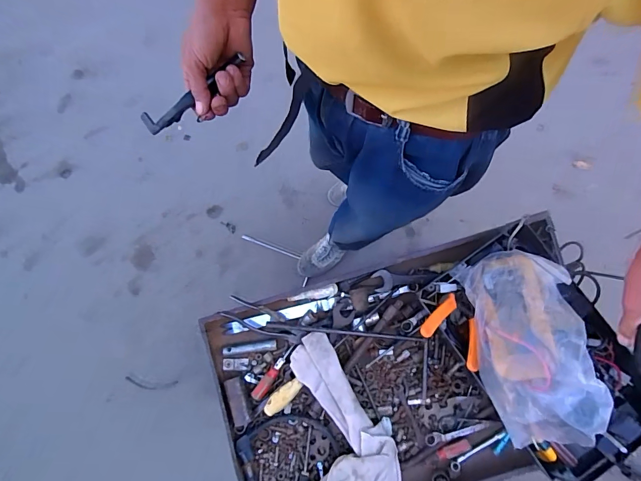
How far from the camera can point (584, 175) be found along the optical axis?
55.63 inches

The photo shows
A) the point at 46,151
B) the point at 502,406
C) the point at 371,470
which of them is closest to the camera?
the point at 502,406

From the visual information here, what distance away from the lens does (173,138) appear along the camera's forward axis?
1.458 metres

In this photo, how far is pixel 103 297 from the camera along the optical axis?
4.278ft

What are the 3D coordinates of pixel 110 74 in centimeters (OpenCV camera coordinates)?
(-82.8, -65.5, 150.0)

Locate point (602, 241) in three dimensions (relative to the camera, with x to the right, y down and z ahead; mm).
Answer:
(979, 2, 1321)

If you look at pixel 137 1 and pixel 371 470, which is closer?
pixel 371 470

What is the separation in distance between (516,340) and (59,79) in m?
1.740

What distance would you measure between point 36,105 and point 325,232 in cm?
120.8

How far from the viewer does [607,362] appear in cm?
60.2

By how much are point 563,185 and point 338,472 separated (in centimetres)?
130.0

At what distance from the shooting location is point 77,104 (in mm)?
1467

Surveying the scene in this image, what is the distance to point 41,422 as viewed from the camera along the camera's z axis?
4.092ft

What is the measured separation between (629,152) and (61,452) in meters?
2.178

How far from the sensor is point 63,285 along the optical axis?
1290mm

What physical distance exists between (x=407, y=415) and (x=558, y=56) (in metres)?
0.575

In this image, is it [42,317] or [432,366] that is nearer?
[432,366]

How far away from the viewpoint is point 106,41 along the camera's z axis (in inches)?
59.06

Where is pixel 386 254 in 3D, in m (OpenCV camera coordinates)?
(0.232, 0.049, 1.344)

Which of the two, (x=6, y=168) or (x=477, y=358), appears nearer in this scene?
(x=477, y=358)

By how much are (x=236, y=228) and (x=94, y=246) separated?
49.7 cm

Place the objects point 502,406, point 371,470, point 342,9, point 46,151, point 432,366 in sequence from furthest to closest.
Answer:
point 46,151 → point 432,366 → point 371,470 → point 502,406 → point 342,9

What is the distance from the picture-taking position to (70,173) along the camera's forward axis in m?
1.416
